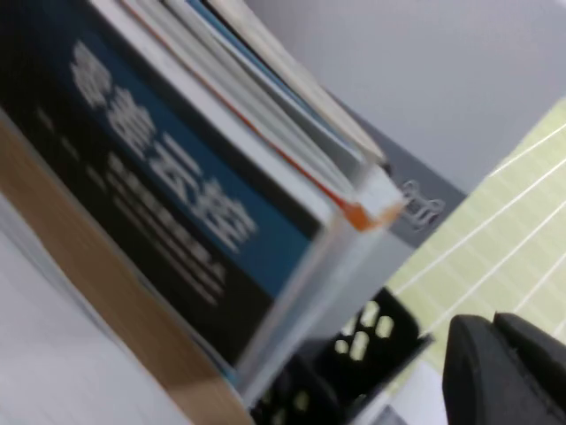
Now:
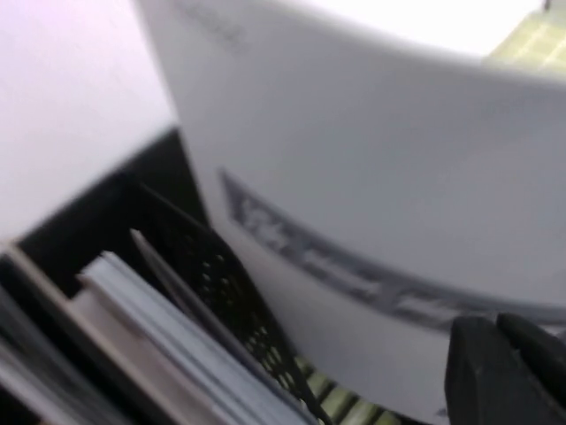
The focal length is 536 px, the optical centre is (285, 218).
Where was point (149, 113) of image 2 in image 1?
out of view
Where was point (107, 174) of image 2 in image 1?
out of view
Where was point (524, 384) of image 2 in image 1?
on the gripper
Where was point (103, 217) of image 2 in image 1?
out of view
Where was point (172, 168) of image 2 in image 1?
out of view
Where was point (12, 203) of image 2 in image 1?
out of view
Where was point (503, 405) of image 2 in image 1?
on the gripper
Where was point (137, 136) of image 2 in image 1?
out of view
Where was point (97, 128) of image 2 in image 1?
out of view
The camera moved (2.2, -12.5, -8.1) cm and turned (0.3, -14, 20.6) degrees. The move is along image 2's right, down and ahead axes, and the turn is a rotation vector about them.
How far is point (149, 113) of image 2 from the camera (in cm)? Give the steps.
In image 1: out of view, so can't triangulate
Depth ≈ 34.4 cm
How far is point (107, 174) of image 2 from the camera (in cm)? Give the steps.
In image 1: out of view, so can't triangulate
Depth ≈ 33.4 cm
